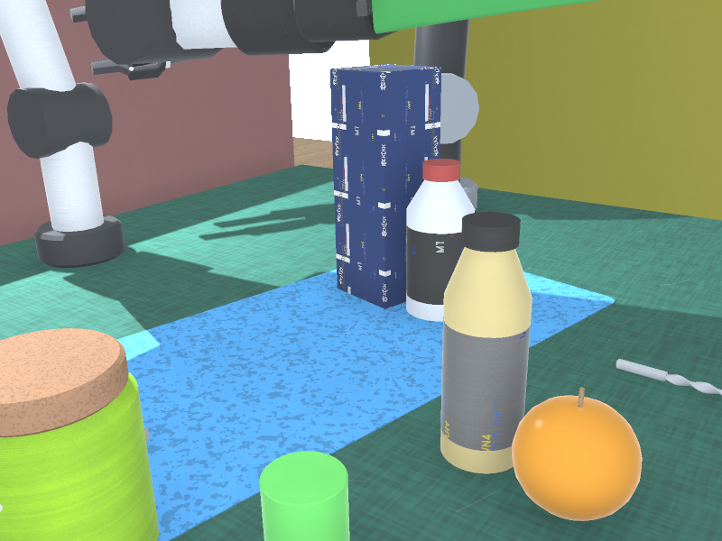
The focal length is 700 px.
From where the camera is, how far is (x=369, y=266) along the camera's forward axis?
61.0 centimetres

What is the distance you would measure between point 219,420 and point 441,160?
0.892ft

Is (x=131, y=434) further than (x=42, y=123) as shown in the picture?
No

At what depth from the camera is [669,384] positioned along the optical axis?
0.479 metres

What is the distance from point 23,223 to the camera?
33.53 inches

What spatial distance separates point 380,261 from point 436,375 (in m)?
0.135

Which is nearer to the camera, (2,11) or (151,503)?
(151,503)

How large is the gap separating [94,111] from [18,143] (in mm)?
83

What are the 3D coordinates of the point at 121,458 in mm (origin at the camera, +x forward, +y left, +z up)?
(298, 102, -80)

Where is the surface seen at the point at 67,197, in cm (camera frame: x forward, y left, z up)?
(72.0, 30.2, 7.5)

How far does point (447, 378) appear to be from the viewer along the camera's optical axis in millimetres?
387

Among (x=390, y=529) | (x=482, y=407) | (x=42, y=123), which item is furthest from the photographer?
(x=42, y=123)

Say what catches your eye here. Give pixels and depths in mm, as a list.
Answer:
- cylinder [305, 498]: 309 mm
- bottle [434, 237]: 558 mm

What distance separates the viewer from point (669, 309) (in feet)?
1.963

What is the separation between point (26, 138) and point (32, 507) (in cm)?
51.8

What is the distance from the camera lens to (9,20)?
67.8cm

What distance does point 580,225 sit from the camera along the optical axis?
835 millimetres

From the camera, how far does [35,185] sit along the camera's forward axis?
33.66 inches
